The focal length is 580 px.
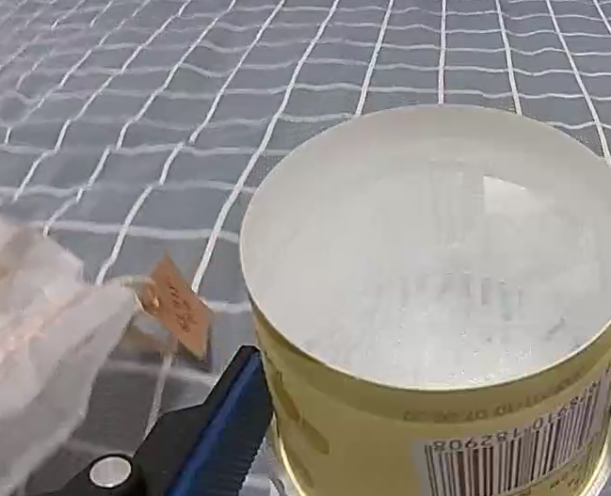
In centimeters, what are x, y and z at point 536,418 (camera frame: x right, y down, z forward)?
(3.2, 2.5, 7.5)

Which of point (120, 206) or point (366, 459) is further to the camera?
point (120, 206)

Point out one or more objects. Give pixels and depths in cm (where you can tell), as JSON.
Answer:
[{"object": "brown tag", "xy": [176, 305]}, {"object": "yellow plastic cup", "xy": [444, 314], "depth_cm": 7.7}]

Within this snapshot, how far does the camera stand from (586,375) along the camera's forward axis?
0.243 ft

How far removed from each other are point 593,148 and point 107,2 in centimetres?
50.5

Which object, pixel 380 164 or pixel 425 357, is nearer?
pixel 425 357

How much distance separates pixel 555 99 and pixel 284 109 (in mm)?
178

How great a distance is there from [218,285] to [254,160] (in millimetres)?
94

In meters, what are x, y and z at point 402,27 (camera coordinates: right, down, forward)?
(0.074, -0.180, 0.447)

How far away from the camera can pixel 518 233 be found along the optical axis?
0.08 m

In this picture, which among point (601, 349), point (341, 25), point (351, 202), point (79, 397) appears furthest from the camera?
point (341, 25)

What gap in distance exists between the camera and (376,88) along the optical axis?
373 mm

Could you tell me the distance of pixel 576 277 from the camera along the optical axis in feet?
0.25

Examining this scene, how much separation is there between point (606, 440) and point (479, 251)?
0.183ft

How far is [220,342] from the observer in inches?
9.14

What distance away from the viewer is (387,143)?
102 millimetres

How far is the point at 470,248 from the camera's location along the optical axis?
3.27 inches

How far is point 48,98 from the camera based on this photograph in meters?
0.41
